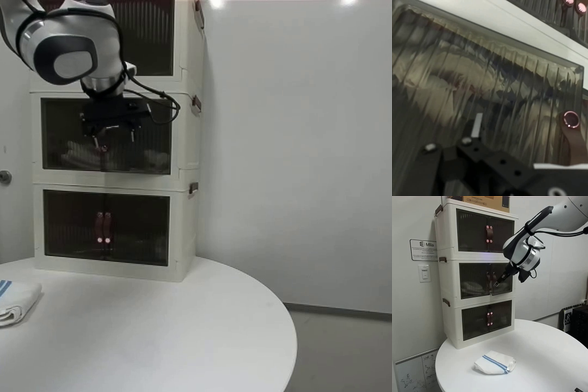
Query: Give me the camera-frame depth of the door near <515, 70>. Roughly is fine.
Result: 22 centimetres.
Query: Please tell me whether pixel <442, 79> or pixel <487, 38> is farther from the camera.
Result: Pixel <487, 38>.
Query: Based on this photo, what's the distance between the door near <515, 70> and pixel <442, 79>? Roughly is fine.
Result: 8 centimetres.
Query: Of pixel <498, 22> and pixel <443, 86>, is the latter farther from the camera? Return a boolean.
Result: False
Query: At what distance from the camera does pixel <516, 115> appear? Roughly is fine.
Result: 20 centimetres.
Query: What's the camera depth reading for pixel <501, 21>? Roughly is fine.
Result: 23 centimetres.
